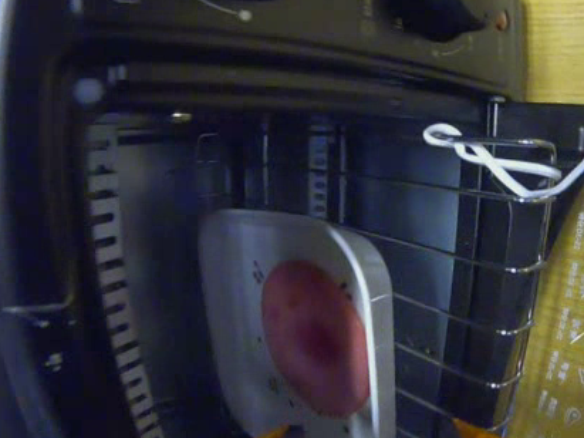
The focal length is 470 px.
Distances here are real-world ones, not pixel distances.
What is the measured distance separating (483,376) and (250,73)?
0.15 meters

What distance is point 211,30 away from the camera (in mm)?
85

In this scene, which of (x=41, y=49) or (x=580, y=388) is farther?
(x=580, y=388)

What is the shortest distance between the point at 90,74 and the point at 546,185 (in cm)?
12.6

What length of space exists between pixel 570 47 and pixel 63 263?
0.19 metres

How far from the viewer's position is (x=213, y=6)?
8.4 centimetres

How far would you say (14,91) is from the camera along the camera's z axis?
0.07 metres

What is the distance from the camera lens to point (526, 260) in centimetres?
14.0

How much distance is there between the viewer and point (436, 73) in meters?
0.12

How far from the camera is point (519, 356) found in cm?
15.7

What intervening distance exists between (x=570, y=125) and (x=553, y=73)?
1.94 inches

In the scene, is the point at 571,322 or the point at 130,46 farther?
the point at 571,322

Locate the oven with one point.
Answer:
[243, 184]

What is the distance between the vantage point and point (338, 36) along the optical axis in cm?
10.2

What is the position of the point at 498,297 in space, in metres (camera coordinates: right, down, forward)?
(0.073, 0.032, 0.153)

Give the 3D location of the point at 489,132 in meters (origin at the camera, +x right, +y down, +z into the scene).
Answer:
(0.067, -0.035, 0.148)

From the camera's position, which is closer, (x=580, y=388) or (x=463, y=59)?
(x=463, y=59)

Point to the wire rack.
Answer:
(463,283)

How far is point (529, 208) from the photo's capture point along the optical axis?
0.14 metres

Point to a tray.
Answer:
(300, 354)
